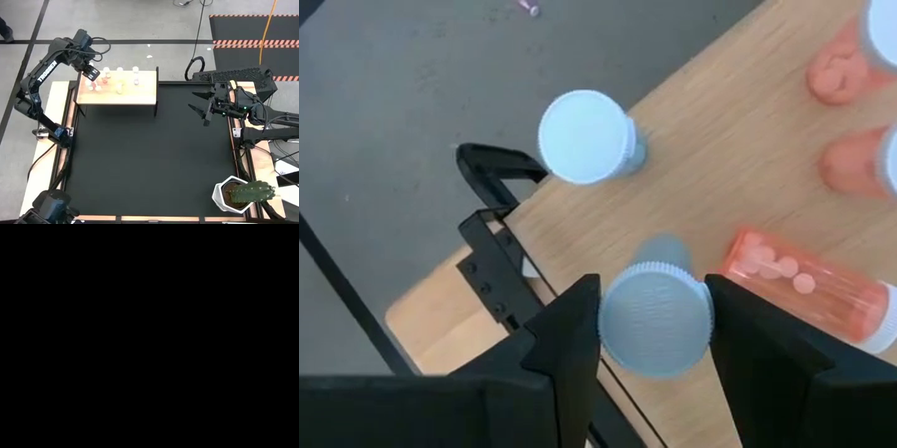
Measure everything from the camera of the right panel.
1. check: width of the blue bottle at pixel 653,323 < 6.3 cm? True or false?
True
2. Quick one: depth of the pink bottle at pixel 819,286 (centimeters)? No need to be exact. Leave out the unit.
16
